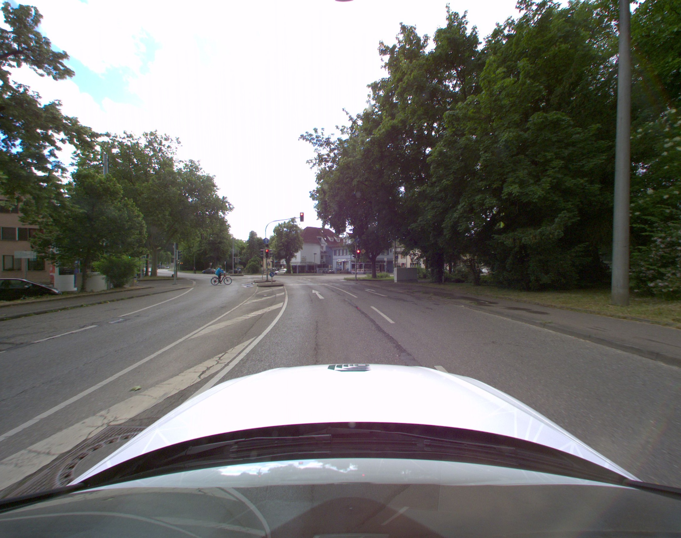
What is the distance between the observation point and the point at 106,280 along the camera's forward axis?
16.8m

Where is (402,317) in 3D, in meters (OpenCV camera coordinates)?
(1.68, 1.44, 7.40)

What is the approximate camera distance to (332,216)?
83.1ft

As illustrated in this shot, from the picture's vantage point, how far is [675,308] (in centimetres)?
625

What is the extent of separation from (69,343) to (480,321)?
32.0 feet

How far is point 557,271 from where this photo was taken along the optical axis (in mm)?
10200

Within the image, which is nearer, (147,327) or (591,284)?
(147,327)

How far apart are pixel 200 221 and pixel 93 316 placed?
97.7 feet

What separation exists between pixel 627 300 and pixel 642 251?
1544 mm

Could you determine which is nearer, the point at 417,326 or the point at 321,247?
the point at 417,326

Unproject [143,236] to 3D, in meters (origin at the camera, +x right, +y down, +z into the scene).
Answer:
(-12.68, -1.91, 15.99)

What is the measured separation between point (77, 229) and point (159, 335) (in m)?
13.4

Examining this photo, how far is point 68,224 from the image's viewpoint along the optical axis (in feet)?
46.4

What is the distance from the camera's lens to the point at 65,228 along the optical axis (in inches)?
573

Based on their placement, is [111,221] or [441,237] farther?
[111,221]

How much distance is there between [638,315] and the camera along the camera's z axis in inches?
238

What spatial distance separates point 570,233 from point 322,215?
670 inches

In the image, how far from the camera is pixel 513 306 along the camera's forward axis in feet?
27.5

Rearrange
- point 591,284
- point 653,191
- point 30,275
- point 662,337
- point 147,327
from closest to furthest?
point 662,337 → point 147,327 → point 653,191 → point 591,284 → point 30,275

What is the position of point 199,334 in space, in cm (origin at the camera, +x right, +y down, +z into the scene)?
(-348, 158, 608)

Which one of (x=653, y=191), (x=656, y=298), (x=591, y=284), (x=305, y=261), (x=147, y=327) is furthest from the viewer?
(x=305, y=261)

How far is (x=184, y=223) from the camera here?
102ft

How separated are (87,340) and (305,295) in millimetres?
9158
